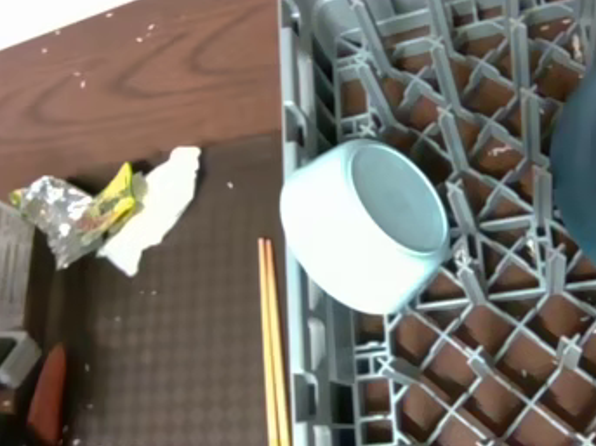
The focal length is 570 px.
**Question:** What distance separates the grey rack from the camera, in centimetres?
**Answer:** Approx. 45.7 cm

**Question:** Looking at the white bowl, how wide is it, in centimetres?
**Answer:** Approx. 10.3 cm

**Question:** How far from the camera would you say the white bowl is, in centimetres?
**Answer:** Approx. 32.9 cm

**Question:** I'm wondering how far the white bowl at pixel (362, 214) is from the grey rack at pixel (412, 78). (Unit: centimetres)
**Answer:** Approx. 18.7 cm

